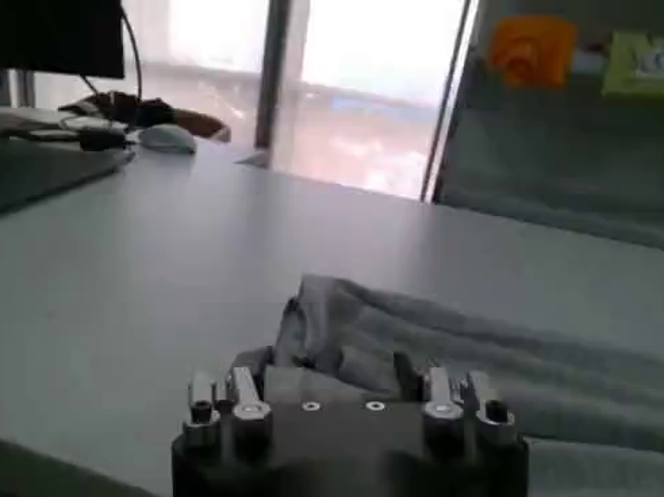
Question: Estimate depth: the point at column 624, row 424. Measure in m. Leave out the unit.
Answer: 0.222

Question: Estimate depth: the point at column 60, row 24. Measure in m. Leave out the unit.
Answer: 0.776

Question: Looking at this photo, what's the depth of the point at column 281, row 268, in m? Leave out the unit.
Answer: 0.348

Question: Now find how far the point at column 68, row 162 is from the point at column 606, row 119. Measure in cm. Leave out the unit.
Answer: 148.4

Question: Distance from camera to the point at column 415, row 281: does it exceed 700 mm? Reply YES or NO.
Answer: NO

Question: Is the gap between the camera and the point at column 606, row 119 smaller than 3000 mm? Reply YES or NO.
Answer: YES

